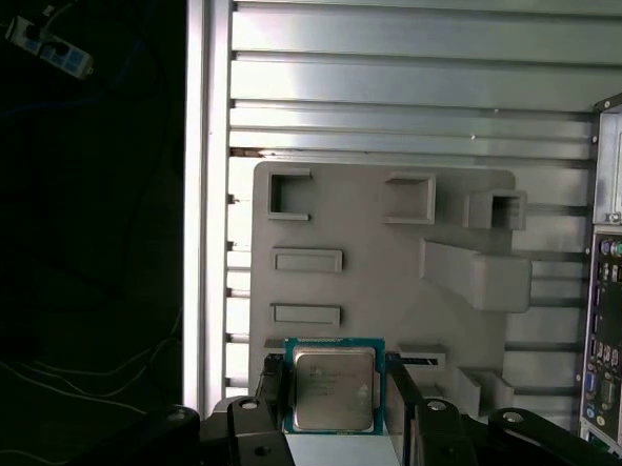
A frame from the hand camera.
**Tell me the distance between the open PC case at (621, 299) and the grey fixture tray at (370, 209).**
20cm

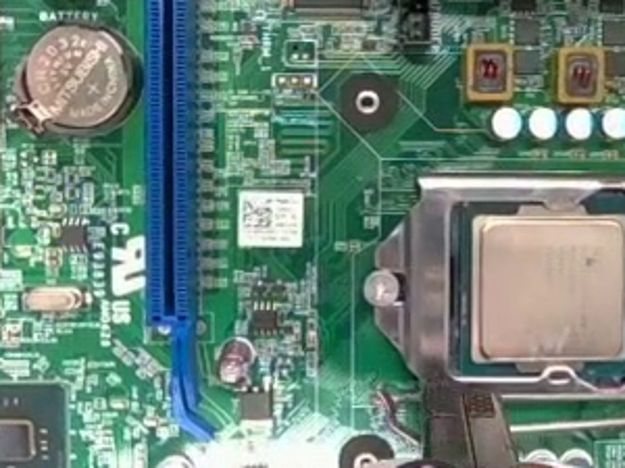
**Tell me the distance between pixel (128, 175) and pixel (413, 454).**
8cm

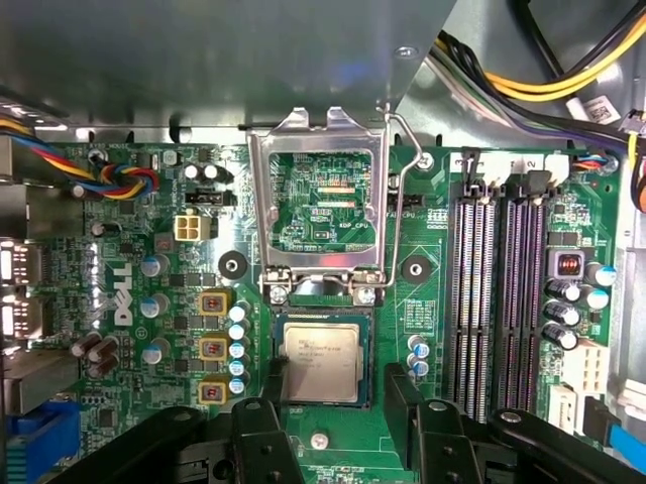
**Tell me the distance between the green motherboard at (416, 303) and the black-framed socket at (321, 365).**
5cm

